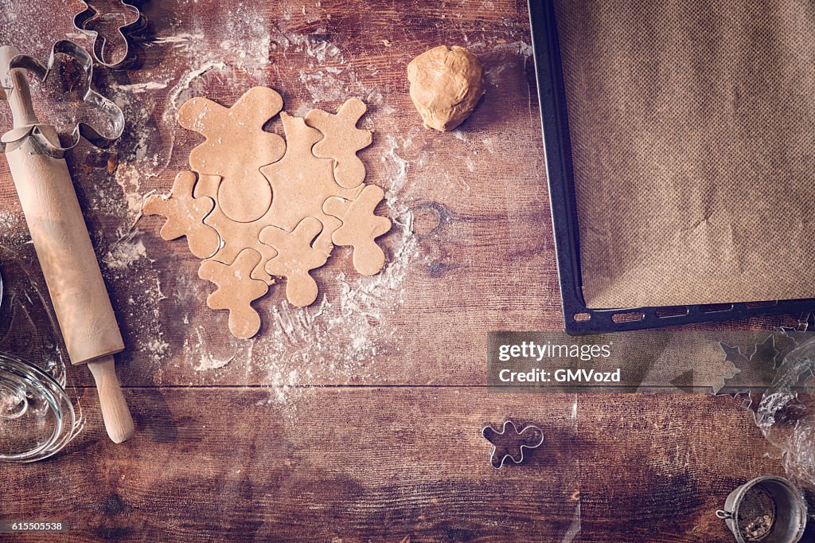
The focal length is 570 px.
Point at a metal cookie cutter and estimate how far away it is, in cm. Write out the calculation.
Location: (511, 442)
Edges: (493, 447), (543, 434)
Apparent span = sqrt((543 - 493)^2 + (447 - 434)^2) = 52 px
Physical span ≈ 5.1 cm
Distance = focal length * physical span / apparent span = 570 * 5.1 / 52 = 55.9 cm
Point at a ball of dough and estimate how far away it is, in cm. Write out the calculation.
Location: (446, 86)
Edges: (438, 130), (453, 45)
Apparent span = sqrt((453 - 438)^2 + (130 - 45)^2) = 86 px
Physical span ≈ 7.7 cm
Distance = focal length * physical span / apparent span = 570 * 7.7 / 86 = 51.0 cm
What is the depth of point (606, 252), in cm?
48.3
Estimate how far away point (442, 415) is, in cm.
55.5
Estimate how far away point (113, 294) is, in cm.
55.6
